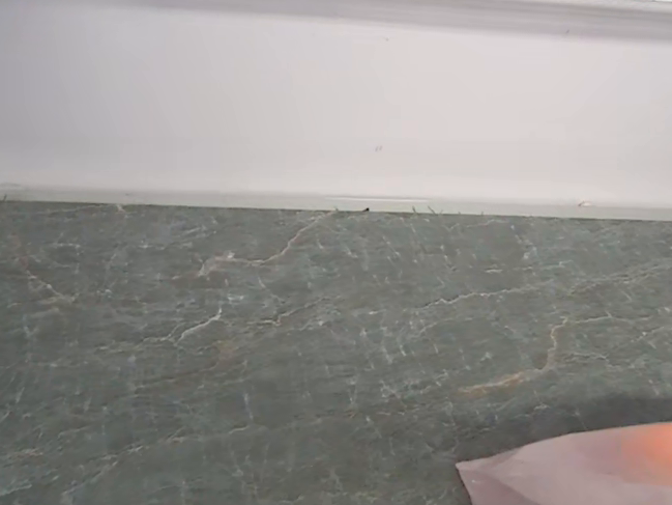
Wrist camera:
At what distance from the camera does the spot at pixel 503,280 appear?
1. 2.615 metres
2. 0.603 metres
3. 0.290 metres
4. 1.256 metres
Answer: 2.
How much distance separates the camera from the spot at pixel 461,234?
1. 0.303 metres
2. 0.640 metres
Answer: 2.
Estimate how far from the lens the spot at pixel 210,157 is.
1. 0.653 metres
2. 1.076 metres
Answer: 1.
